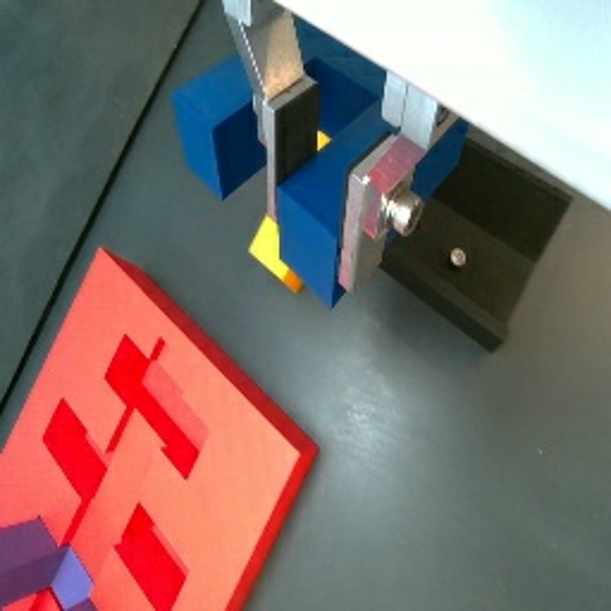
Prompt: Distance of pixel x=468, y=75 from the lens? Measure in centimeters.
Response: 6.7

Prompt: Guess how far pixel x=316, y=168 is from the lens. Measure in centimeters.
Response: 15.4

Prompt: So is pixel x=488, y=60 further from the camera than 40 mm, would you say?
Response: yes

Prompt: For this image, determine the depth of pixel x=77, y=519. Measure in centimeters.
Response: 30.5

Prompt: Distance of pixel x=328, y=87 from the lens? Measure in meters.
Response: 0.200

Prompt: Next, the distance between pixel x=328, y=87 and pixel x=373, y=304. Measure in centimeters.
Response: 14.4

